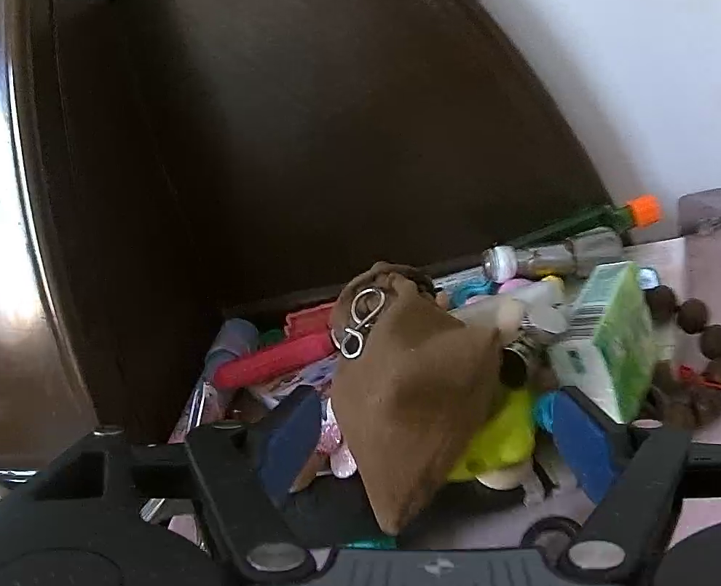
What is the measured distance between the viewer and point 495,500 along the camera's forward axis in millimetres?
212

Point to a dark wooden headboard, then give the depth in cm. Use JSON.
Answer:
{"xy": [296, 129], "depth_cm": 36.4}

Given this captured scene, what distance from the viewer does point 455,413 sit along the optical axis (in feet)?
0.549

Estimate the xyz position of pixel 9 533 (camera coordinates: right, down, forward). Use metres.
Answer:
(-0.051, 0.034, 0.060)

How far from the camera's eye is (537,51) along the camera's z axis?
1.140ft

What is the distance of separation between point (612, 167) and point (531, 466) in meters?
0.271

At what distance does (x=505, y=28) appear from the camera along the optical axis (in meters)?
0.342

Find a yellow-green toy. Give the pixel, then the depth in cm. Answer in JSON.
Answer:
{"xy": [501, 432], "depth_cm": 18.8}

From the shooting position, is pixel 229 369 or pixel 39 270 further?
pixel 229 369

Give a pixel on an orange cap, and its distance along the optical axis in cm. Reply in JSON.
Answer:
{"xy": [643, 210], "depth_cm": 33.4}

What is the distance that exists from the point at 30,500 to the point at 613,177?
1.370 feet

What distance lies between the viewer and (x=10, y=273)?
0.267 meters

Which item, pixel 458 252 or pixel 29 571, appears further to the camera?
pixel 458 252

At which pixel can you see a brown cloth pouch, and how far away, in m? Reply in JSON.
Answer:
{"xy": [416, 384], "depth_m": 0.172}

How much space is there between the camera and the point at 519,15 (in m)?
0.336

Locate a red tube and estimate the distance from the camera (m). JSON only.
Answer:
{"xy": [274, 358], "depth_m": 0.330}

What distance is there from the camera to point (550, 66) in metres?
0.351

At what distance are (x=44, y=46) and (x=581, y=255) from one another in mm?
352

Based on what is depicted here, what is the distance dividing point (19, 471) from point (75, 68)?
0.258m

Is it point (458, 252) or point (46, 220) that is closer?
point (46, 220)

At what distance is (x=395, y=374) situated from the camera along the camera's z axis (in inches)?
7.00

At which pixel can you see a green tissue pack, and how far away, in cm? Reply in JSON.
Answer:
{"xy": [613, 337], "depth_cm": 19.4}

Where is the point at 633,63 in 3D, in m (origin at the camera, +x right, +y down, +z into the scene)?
(0.197, -0.170, 0.341)
